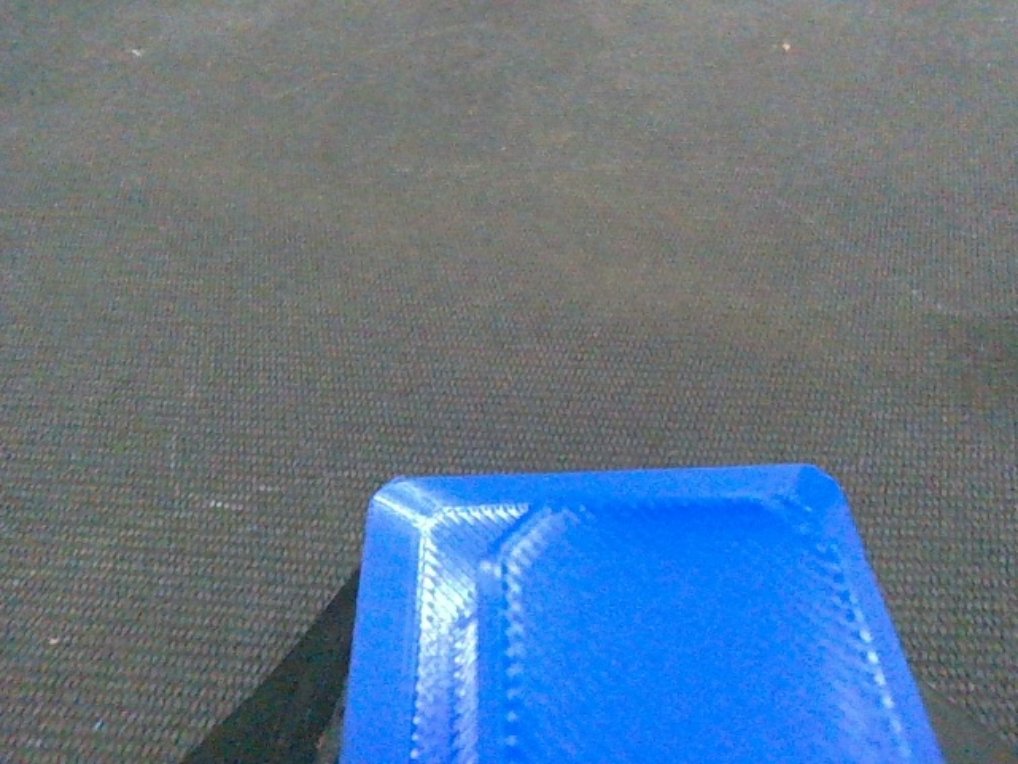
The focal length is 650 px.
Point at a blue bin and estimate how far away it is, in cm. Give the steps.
Position in the image: (656, 616)
Edges: (358, 614), (888, 614)
Apparent size = 888 - 358 = 530 px
Physical size ~ 5.2 cm
Distance = focal length * physical size / apparent size = 650 * 5.2 / 530 = 6.4 cm
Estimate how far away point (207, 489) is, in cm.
13.6
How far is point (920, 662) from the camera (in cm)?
11.2
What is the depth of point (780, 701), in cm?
5.8
